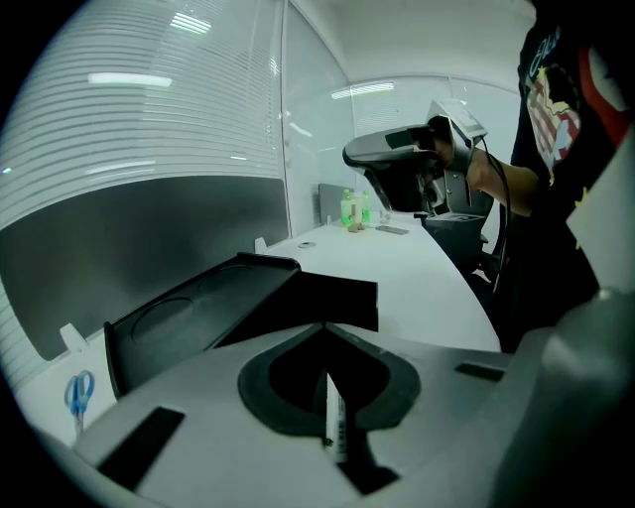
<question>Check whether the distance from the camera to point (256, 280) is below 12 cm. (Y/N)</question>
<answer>N</answer>
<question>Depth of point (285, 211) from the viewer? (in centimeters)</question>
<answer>The depth is 57.5 cm.</answer>
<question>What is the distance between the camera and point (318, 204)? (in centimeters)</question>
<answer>Approximately 86.6 cm.</answer>
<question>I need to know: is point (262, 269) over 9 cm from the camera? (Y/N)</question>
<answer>Y</answer>
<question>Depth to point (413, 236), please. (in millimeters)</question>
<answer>Somewhere near 602 mm.</answer>
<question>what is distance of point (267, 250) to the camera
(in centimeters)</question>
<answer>Somewhere near 51.0 cm.</answer>
